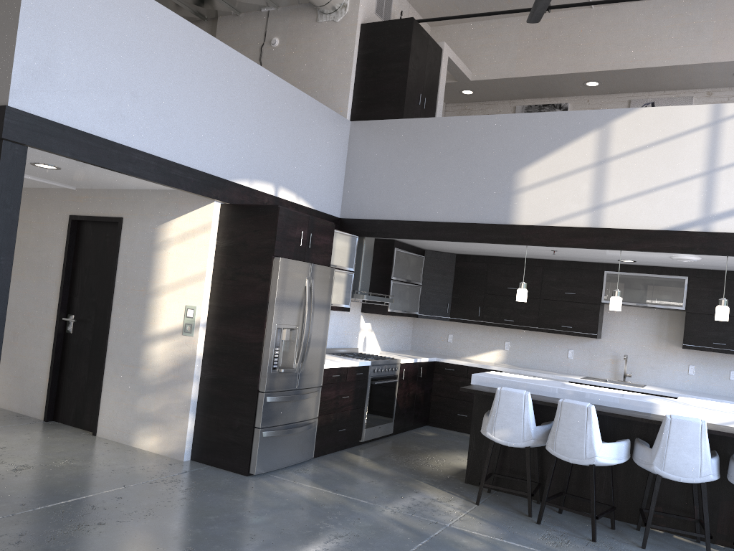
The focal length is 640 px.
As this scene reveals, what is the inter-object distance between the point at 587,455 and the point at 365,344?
12.5 feet

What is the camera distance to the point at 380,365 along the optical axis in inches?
270

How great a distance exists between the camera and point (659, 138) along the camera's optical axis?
561 centimetres

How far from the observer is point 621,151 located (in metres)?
5.76

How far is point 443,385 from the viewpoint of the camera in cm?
813

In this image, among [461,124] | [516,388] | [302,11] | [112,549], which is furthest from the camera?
[302,11]

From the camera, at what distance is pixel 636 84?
8.03 meters

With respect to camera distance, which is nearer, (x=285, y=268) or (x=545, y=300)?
(x=285, y=268)

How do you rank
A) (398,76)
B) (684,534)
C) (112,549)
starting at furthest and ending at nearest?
1. (398,76)
2. (684,534)
3. (112,549)

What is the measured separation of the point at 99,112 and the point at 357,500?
3.32m

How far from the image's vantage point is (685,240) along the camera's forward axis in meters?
5.42

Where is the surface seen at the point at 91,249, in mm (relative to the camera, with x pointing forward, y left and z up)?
(6145, 2665, 348)

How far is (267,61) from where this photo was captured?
25.5ft

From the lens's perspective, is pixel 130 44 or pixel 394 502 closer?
pixel 130 44

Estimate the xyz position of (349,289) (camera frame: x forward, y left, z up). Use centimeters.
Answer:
(675, 19, -4)

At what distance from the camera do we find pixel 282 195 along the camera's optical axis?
20.2 feet

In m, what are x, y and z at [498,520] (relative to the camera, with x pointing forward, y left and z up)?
(4.67, -0.97, -1.73)

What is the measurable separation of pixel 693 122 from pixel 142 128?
14.9 ft

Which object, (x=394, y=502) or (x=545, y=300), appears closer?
(x=394, y=502)

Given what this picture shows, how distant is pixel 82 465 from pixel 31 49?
2989 millimetres

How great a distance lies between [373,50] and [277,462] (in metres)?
4.58

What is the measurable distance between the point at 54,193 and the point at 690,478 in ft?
20.2

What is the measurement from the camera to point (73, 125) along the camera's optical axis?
13.6 ft
